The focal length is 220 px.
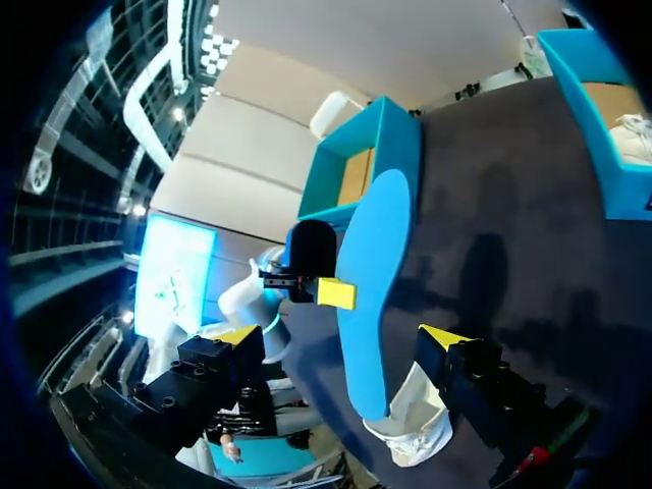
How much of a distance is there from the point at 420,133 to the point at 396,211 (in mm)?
444

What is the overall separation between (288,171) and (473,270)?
86.29 inches

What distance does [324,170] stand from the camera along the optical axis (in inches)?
29.04

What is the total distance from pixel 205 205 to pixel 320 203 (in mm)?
1426

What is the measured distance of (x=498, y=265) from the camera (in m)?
0.280

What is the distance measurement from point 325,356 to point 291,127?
236.0cm

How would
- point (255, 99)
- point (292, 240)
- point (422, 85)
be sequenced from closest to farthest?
point (292, 240)
point (422, 85)
point (255, 99)

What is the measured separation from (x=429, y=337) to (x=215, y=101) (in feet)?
8.760

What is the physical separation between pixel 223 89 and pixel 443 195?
2501 mm

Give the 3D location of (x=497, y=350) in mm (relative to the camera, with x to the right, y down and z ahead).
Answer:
(67, 43, 65)

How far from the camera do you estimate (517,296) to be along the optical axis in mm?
240

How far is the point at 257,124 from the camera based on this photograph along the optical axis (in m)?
1.922

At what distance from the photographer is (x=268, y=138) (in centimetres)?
200.5

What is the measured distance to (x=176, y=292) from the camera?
4.407 feet

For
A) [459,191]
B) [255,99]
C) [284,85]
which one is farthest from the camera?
[255,99]

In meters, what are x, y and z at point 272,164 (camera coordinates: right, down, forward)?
(-0.719, -0.908, 2.061)

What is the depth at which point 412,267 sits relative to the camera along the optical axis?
439mm

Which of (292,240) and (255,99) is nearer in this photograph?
(292,240)

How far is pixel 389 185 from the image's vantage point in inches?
7.54

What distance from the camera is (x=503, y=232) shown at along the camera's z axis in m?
0.281

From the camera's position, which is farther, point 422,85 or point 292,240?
point 422,85

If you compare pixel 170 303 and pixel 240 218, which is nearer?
pixel 170 303

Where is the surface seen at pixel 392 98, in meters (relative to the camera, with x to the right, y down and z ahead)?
(0.442, -1.293, 1.451)
